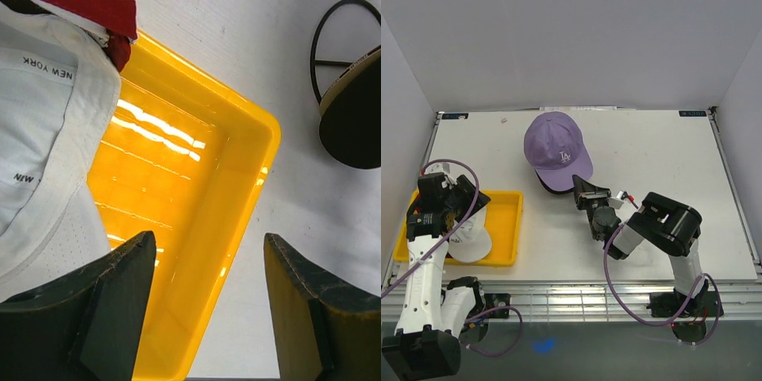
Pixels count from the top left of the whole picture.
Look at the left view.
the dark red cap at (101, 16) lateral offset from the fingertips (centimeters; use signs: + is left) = 4.7
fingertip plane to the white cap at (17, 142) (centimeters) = 9.2
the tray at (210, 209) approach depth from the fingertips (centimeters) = 11.2
